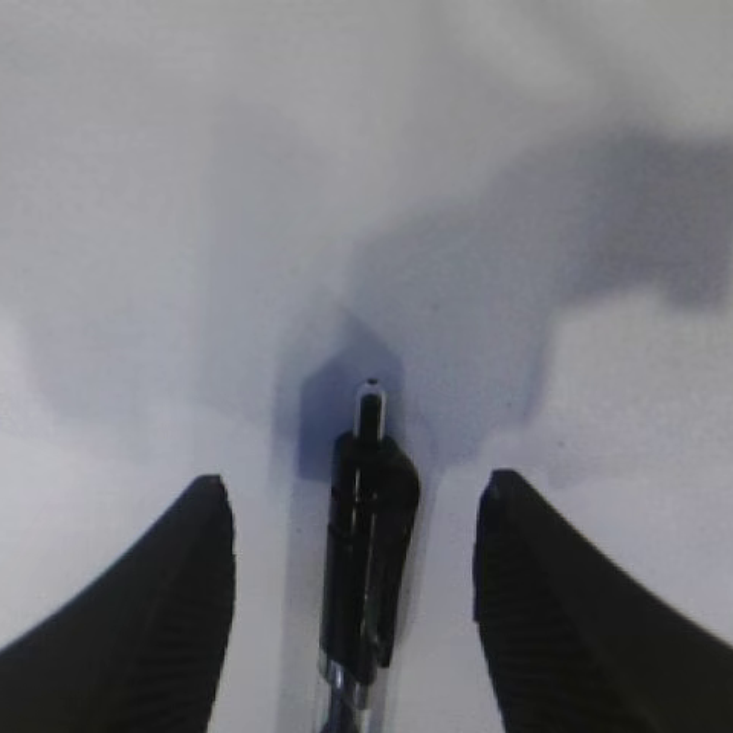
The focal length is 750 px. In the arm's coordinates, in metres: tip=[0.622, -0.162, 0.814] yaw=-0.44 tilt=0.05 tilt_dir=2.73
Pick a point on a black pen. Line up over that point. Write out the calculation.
Black pen: at (368, 567)
Spot straight below the gripper: (350, 469)
Gap right in the picture ≈ 0.003 m
Gap up in the picture ≈ -0.018 m
Picture right, in the arm's axes = (cos(yaw), sin(yaw)) = (cos(-0.44), sin(-0.44)) = (0.905, -0.426)
Picture up, in the arm's axes = (-sin(yaw), cos(yaw)) = (0.426, 0.905)
Move = gap right * picture right + gap up * picture up = 0.003 * (0.905, -0.426) + (-0.018) * (0.426, 0.905) = (-0.005, -0.018) m
Target = tip + move = (0.622, -0.162) + (-0.005, -0.018) = (0.617, -0.180) m
Distance to move = sqrt((-0.005)^2 + (-0.018)^2) = 0.019 m
Lined up before the move (within 0.02 m)? 0.019 < 0.02, so yes
